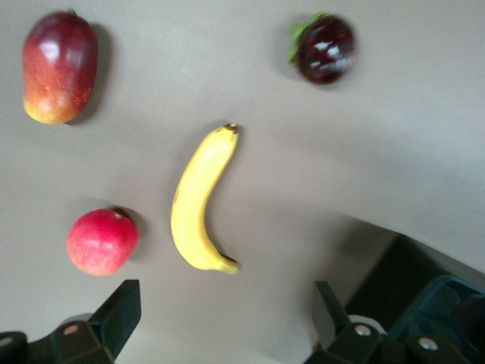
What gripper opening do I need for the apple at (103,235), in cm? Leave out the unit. 7.3
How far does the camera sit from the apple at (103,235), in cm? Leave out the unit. 33.4
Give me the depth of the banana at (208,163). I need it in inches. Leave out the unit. 12.6
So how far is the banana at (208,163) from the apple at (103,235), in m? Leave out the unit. 0.147
